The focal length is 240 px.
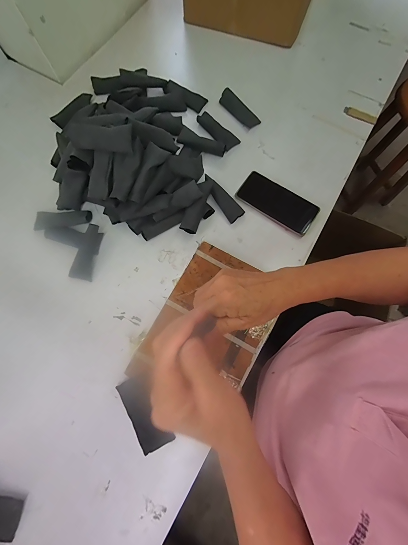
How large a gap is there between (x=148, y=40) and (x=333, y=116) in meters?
0.54

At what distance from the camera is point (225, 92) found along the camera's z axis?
0.56 metres

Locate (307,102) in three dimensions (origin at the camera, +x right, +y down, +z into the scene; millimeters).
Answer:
(247, -406, 582)

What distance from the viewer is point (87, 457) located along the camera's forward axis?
0.39 metres

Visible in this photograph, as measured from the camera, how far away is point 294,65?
0.62 meters

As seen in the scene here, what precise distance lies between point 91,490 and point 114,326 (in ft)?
0.81

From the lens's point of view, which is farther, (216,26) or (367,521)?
(216,26)

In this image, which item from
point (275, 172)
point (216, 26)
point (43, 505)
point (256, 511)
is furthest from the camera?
point (216, 26)

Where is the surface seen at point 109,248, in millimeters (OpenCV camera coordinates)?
(-185, -46, 477)

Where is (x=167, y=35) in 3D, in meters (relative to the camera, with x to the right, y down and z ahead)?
(-0.096, -0.625, 0.646)

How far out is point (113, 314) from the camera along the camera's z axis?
0.45m

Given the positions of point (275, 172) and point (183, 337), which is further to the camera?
point (275, 172)

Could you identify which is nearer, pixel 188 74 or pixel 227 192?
pixel 227 192

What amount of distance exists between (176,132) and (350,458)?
0.61 metres

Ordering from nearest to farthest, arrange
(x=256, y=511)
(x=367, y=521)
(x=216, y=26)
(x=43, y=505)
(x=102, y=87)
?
1. (x=367, y=521)
2. (x=256, y=511)
3. (x=43, y=505)
4. (x=102, y=87)
5. (x=216, y=26)

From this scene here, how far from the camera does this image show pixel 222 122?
563 mm

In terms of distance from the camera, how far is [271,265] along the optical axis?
463 millimetres

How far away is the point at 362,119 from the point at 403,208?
110.6cm

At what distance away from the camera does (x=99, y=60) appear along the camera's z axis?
2.280 feet

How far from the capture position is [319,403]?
27.5cm

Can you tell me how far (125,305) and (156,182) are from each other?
0.23m

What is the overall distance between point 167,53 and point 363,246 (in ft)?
2.79

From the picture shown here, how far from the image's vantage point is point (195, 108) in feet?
1.87
